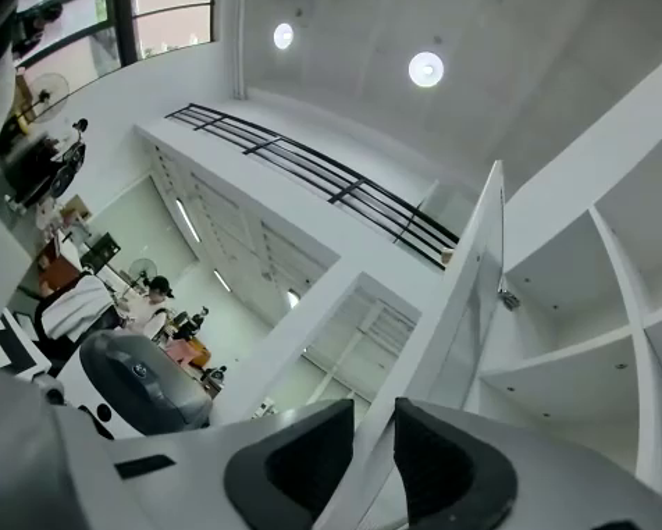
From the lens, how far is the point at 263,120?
153.89 inches

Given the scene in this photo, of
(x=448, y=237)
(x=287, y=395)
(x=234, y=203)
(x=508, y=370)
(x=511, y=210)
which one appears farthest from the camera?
(x=287, y=395)

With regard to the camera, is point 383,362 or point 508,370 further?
point 383,362

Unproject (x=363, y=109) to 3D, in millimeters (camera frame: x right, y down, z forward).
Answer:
(498, -2983, 3611)

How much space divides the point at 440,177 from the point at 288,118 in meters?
3.164

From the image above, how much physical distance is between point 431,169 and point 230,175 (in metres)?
2.989

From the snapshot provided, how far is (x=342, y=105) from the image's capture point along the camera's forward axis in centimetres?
371.5

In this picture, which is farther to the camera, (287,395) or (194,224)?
(287,395)

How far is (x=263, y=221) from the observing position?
2839 mm

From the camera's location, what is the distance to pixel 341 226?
6.282 ft

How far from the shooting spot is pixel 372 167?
3.343 metres

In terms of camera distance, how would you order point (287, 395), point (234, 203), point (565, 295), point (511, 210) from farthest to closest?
point (287, 395) > point (234, 203) > point (511, 210) > point (565, 295)

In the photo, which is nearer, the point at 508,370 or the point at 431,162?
the point at 508,370

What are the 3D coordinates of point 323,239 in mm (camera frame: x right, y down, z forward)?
(-67, -212, 1815)

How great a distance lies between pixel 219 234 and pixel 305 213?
10.299 feet

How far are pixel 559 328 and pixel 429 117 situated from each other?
3.957 m

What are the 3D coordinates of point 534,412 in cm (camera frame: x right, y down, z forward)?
(40.0, 28.9, 23.3)

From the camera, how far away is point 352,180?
9.143 ft

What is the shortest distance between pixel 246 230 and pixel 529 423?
10.231 feet

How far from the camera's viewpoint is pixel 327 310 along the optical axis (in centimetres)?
147.0

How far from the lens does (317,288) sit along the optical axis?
155.3cm

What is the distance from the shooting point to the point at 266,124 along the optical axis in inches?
149.79

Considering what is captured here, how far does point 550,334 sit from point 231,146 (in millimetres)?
3789
